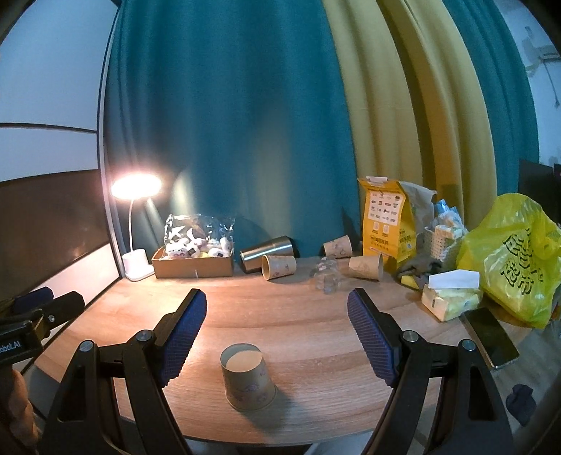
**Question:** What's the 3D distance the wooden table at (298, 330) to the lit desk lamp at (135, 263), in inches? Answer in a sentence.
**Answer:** The vector from the wooden table at (298, 330) to the lit desk lamp at (135, 263) has a length of 22.5 in.

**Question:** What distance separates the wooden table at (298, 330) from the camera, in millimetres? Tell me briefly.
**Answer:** The depth of the wooden table at (298, 330) is 395 mm.

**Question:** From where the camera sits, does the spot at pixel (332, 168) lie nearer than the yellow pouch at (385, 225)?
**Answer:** no

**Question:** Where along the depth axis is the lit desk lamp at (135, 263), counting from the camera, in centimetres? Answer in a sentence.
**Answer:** Looking through the camera, the lit desk lamp at (135, 263) is about 62.4 cm away.

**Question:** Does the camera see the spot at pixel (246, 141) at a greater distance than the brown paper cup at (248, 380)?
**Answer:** yes

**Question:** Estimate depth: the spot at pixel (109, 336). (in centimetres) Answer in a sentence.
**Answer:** The spot at pixel (109, 336) has a depth from the camera of 33.3 cm.

